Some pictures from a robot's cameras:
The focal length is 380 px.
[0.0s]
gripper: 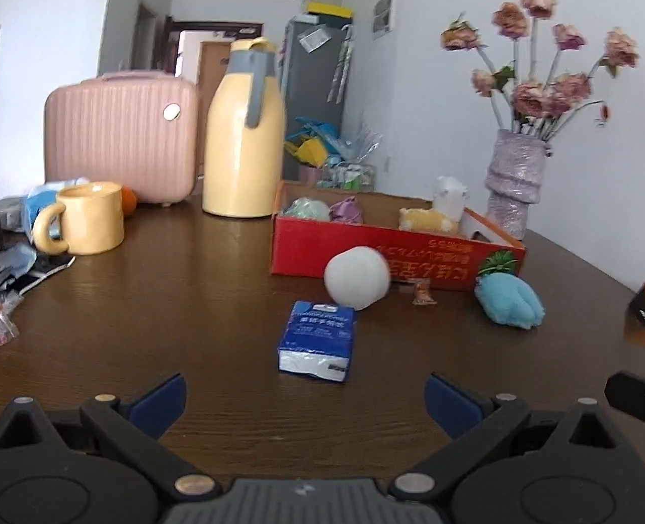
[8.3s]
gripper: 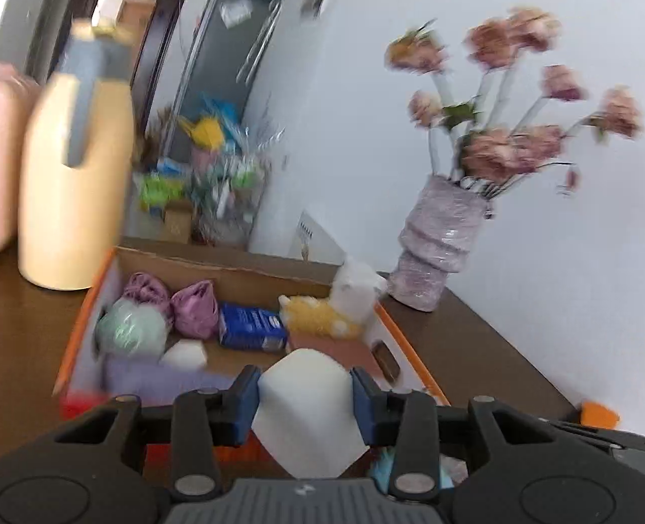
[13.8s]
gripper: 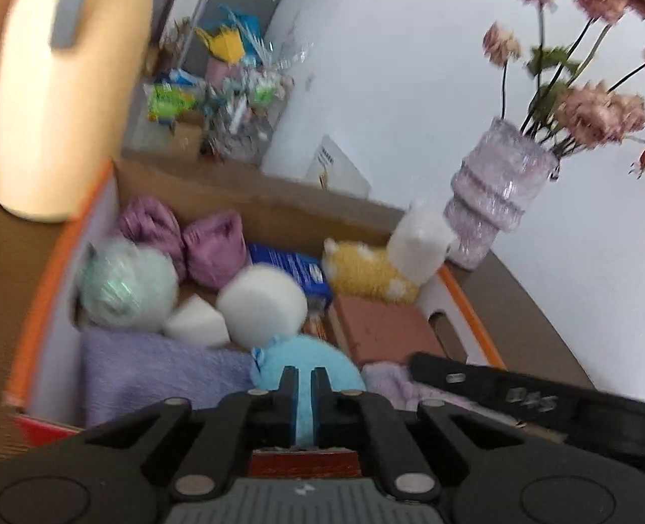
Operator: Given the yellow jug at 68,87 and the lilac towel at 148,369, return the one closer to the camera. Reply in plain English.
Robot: The lilac towel, by the look of it.
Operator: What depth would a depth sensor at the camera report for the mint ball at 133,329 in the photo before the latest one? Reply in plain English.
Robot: 29.6 centimeters or so.
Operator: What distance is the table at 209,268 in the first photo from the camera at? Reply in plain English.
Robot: It's roughly 43.2 centimeters from the lens.
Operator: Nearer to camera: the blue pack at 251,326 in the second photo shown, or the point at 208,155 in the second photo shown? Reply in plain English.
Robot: The closer one is the blue pack at 251,326 in the second photo shown.
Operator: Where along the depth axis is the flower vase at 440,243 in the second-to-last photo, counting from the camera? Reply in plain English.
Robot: The flower vase at 440,243 in the second-to-last photo sits about 63.4 centimeters away.
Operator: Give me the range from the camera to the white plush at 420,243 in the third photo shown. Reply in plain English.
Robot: Close to 33.0 centimeters.
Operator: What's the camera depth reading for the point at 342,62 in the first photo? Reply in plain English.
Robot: The camera is 293.7 centimeters from the point at 342,62 in the first photo.
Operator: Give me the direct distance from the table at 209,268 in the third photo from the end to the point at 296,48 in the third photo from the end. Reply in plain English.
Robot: My estimate is 303.3 centimeters.
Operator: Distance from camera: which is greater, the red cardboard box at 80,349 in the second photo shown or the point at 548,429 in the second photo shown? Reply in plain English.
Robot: That's the red cardboard box at 80,349 in the second photo shown.
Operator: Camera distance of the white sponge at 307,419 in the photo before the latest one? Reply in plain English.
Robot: 12.6 centimeters, roughly.
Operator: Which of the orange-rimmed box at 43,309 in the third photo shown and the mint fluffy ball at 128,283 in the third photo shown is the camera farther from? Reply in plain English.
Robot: Looks like the mint fluffy ball.
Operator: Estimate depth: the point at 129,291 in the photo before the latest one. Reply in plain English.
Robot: Roughly 36.1 centimeters from the viewpoint.
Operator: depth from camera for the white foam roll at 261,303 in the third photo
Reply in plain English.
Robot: About 25.2 centimeters from the camera.
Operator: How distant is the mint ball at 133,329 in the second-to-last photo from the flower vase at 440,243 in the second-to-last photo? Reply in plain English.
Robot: roughly 50.9 centimeters
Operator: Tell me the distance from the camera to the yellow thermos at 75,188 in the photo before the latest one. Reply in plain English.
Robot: Somewhere near 33.3 centimeters.
